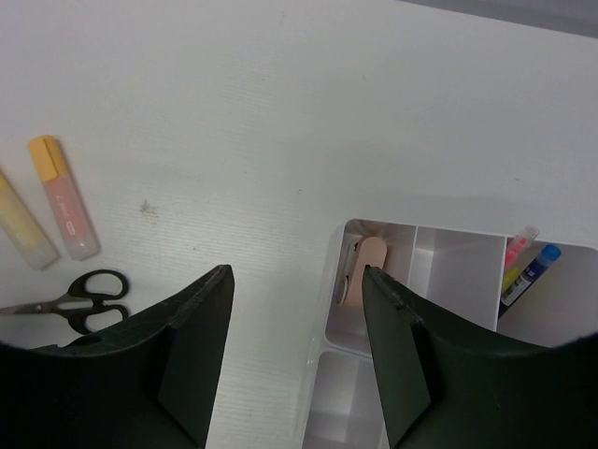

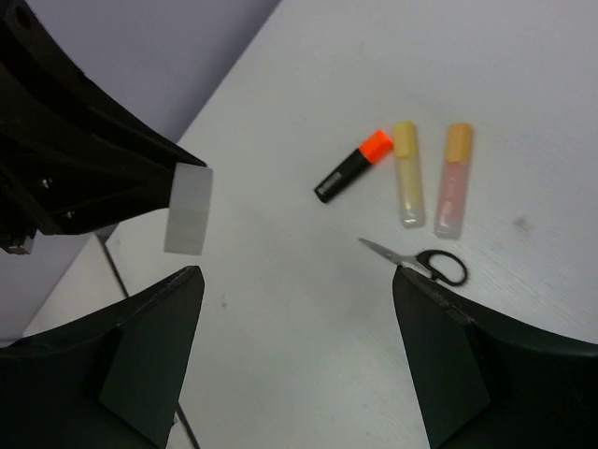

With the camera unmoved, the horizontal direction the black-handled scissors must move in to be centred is left.
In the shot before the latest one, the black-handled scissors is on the left.
